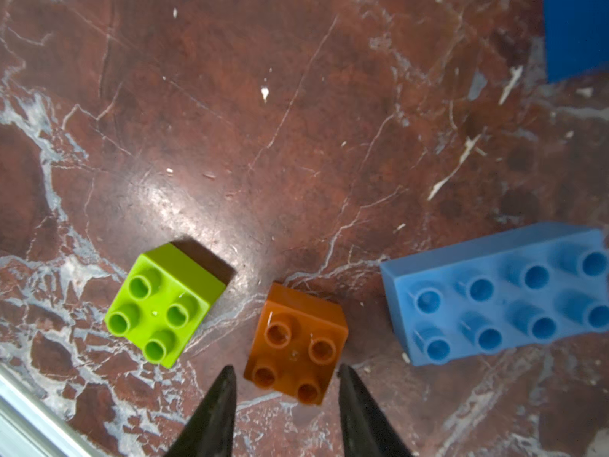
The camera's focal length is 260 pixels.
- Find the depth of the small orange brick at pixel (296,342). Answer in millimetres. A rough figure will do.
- 92 millimeters.
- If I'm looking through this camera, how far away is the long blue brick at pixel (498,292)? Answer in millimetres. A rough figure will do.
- 89 millimeters.
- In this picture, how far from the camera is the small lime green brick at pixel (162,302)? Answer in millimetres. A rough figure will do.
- 92 millimeters.
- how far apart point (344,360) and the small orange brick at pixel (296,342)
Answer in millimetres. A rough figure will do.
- 35 millimeters.
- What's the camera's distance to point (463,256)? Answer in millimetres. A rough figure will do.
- 93 millimeters.
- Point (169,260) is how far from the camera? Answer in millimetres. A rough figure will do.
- 97 millimeters.
